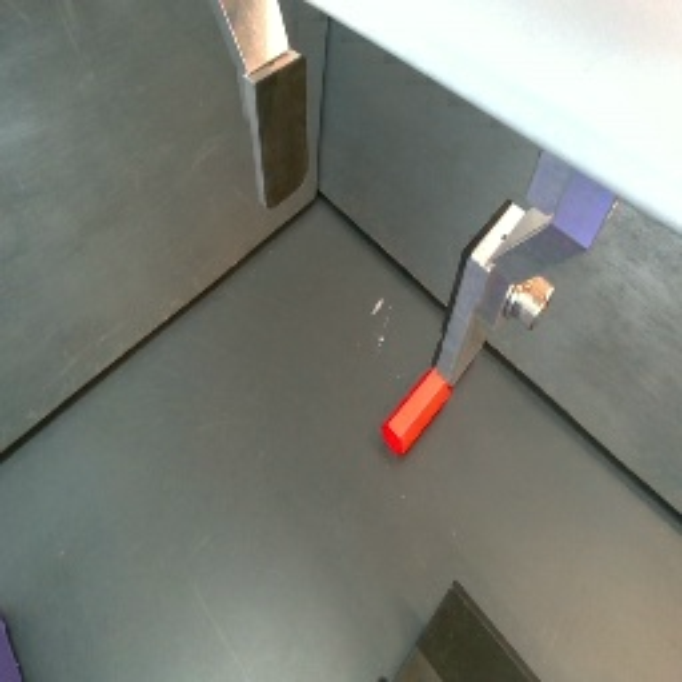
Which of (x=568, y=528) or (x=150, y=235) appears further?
(x=150, y=235)

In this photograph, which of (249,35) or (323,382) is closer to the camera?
(249,35)

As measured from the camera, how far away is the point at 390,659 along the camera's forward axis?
0.820ft

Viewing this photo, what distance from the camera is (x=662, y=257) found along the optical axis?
0.288 meters

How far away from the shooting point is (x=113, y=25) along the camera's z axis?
32.5 cm

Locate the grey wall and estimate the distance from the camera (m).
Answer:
[427,182], 0.376 m

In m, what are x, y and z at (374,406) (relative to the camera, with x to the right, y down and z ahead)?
(0.033, 0.037, 0.329)

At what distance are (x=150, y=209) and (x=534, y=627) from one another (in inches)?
14.37

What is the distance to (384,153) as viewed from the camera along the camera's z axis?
39.8 cm

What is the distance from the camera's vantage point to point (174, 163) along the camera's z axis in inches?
14.04

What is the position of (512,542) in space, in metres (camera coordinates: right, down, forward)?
(0.122, 0.101, 0.281)

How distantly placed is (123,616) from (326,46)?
419 mm

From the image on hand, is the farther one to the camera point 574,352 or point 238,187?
point 238,187

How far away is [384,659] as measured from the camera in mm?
250

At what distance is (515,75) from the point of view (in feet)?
0.223

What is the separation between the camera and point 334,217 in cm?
43.0

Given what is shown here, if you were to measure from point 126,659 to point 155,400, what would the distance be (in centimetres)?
13.7

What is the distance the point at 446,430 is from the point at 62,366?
0.982 feet

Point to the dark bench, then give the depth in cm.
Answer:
(187, 507), 29.2 cm
